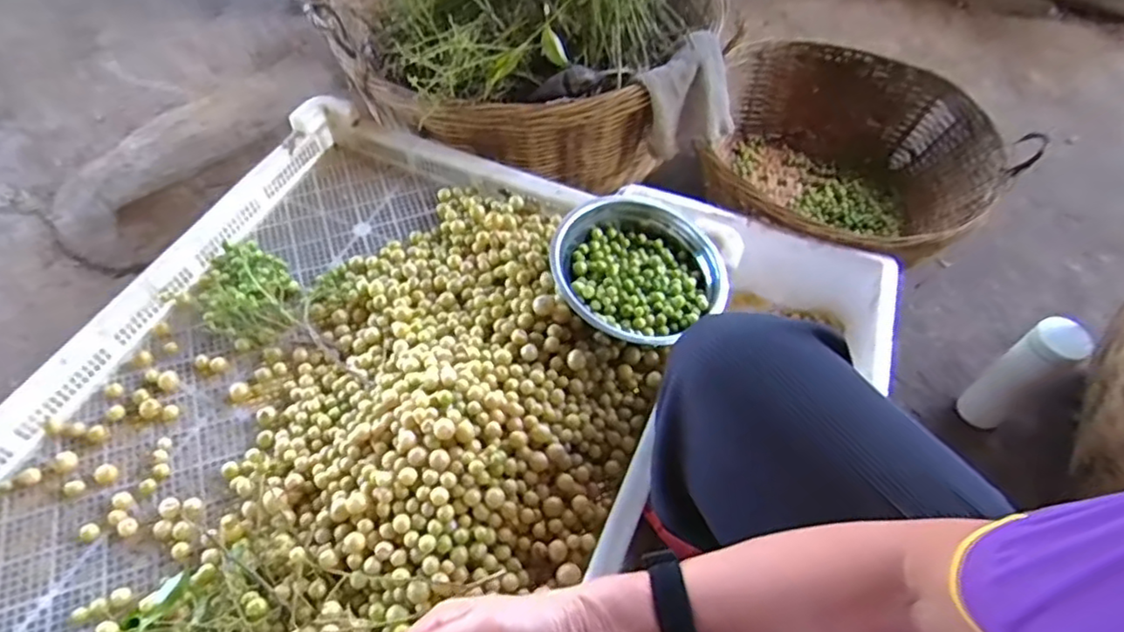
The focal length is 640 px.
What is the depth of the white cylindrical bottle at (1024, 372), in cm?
83.9
